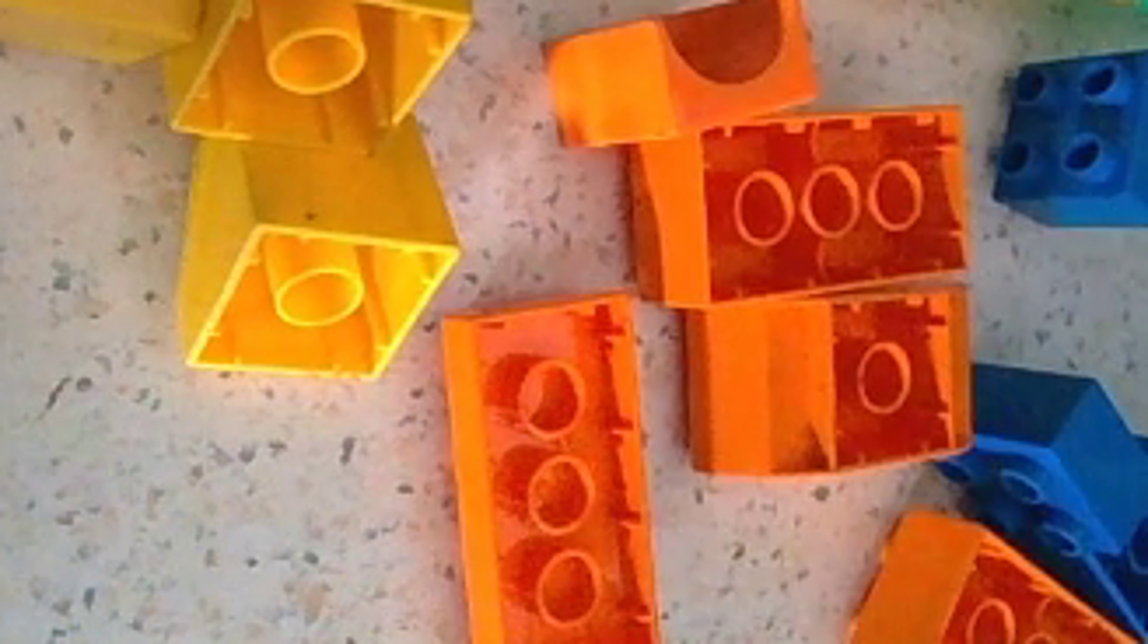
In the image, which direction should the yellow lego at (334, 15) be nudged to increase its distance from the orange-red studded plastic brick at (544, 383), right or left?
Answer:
Left
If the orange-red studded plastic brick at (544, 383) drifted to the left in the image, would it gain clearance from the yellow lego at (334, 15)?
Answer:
No
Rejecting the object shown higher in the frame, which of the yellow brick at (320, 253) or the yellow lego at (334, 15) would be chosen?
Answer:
The yellow brick
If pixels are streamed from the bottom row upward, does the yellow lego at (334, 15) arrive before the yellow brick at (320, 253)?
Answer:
No
